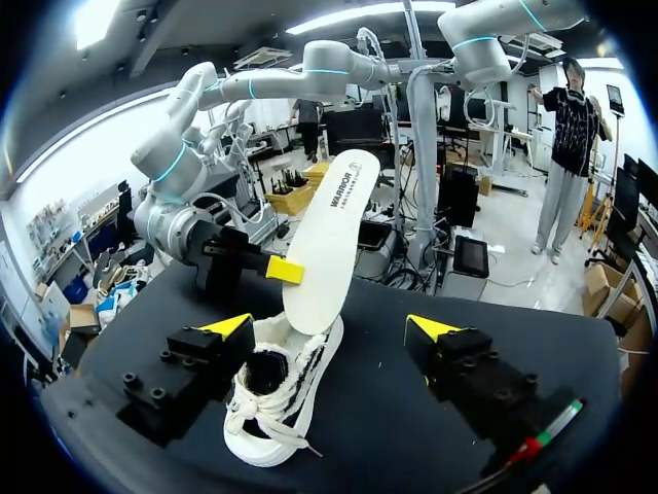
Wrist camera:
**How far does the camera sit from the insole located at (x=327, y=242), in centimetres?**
24.9

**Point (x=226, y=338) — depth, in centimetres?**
7.4

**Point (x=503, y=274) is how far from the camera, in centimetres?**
120.6

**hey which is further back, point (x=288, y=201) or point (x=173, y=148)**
point (x=288, y=201)

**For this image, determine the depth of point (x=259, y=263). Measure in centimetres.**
24.6

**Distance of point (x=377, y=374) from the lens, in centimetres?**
24.1

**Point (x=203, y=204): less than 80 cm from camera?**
no

